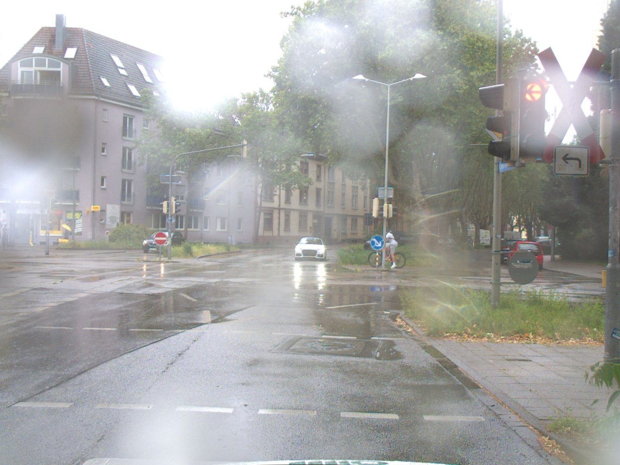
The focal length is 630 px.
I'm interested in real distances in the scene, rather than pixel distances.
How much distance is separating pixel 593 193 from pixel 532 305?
33.0 metres

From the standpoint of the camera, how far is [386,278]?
1088 inches

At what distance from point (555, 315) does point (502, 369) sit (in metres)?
3.80

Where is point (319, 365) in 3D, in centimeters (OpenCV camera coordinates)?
(42, 551, 2723)

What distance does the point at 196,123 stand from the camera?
173 feet

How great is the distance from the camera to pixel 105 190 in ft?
176

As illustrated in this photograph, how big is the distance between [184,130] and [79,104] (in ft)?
29.6

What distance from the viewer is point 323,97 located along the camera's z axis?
3465 cm

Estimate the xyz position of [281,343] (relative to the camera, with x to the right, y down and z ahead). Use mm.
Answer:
(-373, 1411, 8341)

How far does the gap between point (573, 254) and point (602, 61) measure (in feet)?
137

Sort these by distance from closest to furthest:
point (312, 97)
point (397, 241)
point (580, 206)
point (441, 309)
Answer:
1. point (441, 309)
2. point (397, 241)
3. point (312, 97)
4. point (580, 206)

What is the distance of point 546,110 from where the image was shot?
279 inches

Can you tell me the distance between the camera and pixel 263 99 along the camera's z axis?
213 feet

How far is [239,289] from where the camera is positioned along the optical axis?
1549 cm

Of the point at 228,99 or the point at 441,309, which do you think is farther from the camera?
the point at 228,99

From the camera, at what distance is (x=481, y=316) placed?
990 cm

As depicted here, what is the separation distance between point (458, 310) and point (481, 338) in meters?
1.04

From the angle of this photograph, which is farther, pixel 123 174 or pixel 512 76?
pixel 123 174

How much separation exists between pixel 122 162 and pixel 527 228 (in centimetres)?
5216

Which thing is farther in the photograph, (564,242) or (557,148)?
(564,242)

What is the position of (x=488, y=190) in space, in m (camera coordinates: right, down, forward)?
(2.09, -0.46, 7.35)

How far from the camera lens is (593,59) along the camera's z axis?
704cm

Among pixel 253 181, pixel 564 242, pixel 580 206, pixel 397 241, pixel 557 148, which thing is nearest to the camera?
pixel 557 148
